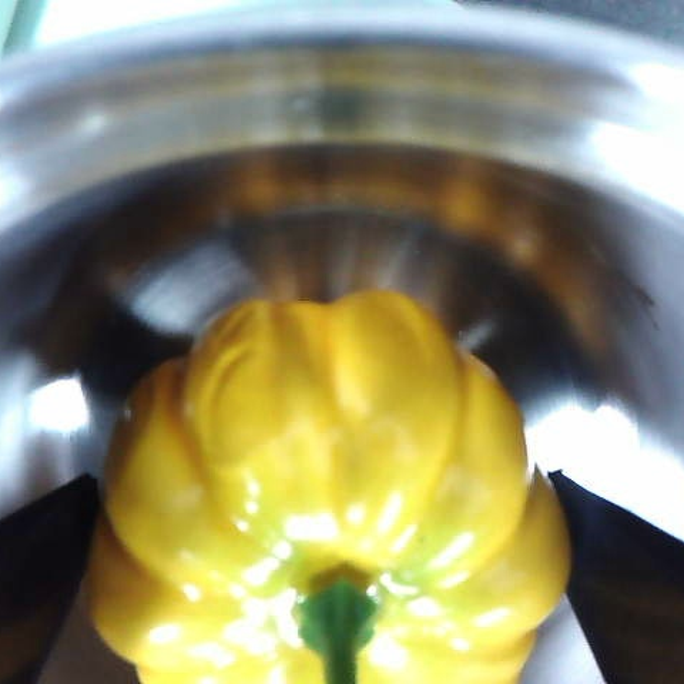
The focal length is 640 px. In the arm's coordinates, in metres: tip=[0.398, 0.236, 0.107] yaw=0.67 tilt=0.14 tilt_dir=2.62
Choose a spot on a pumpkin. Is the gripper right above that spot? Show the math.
Pumpkin: at (332, 485)
Going straight down, the gripper lands at: (325, 494)
Error right in the picture ≈ 0.002 m
Error up in the picture ≈ 0.020 m
Picture right, in the arm's axes = (cos(yaw), sin(yaw)) = (cos(0.67), sin(0.67)) = (0.784, 0.621)
Picture up, in the arm's axes = (-sin(yaw), cos(yaw)) = (-0.621, 0.784)
Move = error right × picture right + error up × picture up = 0.002 × (0.784, 0.621) + 0.020 × (-0.621, 0.784) = (-0.011, 0.017) m
New position = tip + move = (0.398, 0.236) + (-0.011, 0.017) = (0.387, 0.253) m
Distance to move = √((-0.011)² + 0.017²) = 0.02025 m
Lined up (within 0.02 m)? 0.02025 ≥ 0.02, so no
